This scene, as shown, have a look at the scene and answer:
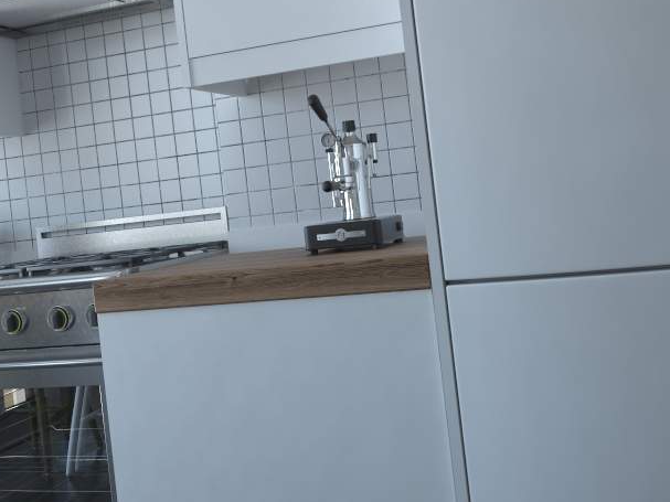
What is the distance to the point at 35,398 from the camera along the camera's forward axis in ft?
8.20

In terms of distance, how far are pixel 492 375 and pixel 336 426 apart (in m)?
0.35

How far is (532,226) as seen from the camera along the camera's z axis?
74.3 inches

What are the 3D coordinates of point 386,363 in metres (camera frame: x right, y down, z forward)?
(0.10, 0.23, 2.02)

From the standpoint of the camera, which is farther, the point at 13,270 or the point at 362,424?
the point at 13,270

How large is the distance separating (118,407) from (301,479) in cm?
46

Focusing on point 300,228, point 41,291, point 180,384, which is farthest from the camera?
point 300,228

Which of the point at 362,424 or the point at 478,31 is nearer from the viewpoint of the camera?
the point at 478,31

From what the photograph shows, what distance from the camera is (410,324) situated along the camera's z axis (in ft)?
6.56

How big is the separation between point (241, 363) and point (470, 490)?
1.77ft

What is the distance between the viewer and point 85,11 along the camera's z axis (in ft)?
9.94

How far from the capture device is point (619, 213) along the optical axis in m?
1.84

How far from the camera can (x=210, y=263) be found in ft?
8.08

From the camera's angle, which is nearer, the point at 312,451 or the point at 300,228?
the point at 312,451

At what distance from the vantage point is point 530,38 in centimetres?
185

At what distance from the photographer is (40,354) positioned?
248cm

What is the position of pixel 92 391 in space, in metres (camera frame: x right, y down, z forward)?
(-0.61, 0.35, 2.45)

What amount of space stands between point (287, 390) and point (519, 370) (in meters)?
0.49

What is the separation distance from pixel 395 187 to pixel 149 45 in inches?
37.7

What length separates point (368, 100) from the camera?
270cm

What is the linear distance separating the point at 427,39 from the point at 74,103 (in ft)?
5.22

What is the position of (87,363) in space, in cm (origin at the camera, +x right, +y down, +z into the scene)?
(-61, 28, 237)

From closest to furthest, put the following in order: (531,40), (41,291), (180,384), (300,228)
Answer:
(531,40)
(180,384)
(41,291)
(300,228)
